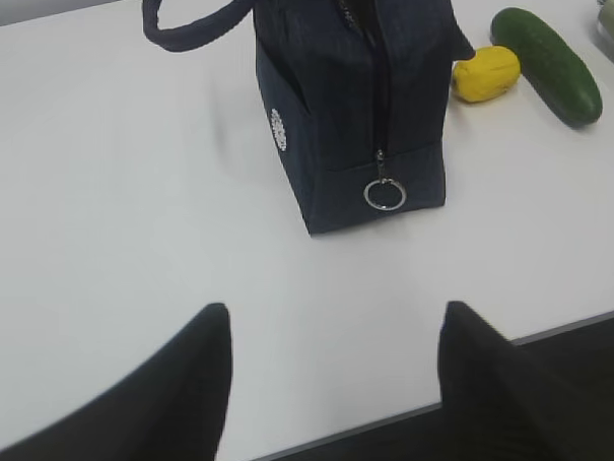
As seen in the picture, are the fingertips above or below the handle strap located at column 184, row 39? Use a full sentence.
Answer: The fingertips appear below the handle strap located at column 184, row 39 in the picture.
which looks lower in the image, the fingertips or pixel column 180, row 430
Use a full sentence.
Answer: Pixel column 180, row 430 is lower in the image.
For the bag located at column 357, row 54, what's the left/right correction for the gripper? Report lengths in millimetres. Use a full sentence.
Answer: The side-to-side move that centers the gripper on the bag located at column 357, row 54 is 16 millimetres right.
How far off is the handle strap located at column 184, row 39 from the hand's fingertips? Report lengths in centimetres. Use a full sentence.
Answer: The distance from the fingertips to the handle strap located at column 184, row 39 is 27.7 centimetres.
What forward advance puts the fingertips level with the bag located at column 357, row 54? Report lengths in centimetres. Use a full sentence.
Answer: Along where the gripper points, the separation between its tips and the bag located at column 357, row 54 is 21.8 centimetres.
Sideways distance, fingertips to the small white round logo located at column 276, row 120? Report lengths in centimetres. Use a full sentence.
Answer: Centering the tool tip on the small white round logo located at column 276, row 120 calls for a sideways translation of 4.5 centimetres left.
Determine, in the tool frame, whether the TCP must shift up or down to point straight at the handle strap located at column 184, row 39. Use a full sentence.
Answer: In the end effector's frame, the vertical direction toward the handle strap located at column 184, row 39 is up.
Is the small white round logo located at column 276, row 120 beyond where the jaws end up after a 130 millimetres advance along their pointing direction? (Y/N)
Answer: Y
